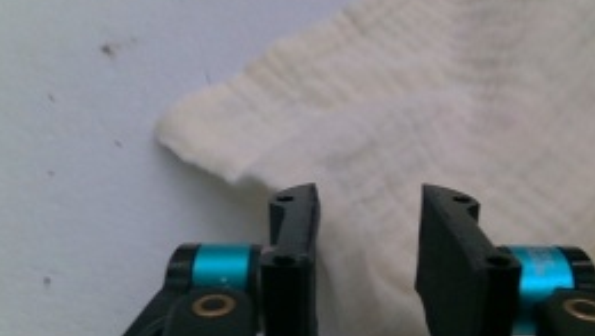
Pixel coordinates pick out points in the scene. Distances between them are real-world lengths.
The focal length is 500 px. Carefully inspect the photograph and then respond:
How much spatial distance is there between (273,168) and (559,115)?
0.102m

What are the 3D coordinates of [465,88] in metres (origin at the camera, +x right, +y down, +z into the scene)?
(0.061, -0.029, 0.179)

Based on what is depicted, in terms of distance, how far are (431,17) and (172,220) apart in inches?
5.07

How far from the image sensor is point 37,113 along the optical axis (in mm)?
169

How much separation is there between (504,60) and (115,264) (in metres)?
0.151

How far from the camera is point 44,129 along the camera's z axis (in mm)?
165

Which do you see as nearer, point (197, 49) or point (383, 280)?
point (383, 280)

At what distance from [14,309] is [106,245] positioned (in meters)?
0.027

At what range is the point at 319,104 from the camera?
170 millimetres

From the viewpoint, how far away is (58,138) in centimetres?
16.3

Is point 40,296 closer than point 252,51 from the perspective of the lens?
Yes

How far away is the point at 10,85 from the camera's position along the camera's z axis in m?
0.175

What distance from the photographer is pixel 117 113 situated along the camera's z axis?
0.170m

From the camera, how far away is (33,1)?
20.1 cm

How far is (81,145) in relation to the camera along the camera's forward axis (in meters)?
0.162

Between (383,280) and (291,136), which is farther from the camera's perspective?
(291,136)

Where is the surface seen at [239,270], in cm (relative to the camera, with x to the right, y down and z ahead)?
(-1.0, 1.7, 8.1)

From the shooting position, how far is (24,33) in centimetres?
19.0

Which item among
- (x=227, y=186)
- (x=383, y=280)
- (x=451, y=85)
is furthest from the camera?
(x=451, y=85)

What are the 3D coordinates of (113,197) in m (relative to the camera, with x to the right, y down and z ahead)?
(-0.055, 0.009, 0.151)

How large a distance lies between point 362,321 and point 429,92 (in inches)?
3.70

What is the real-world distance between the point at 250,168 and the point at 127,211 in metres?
0.040

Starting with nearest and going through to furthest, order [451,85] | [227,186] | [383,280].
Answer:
1. [383,280]
2. [227,186]
3. [451,85]
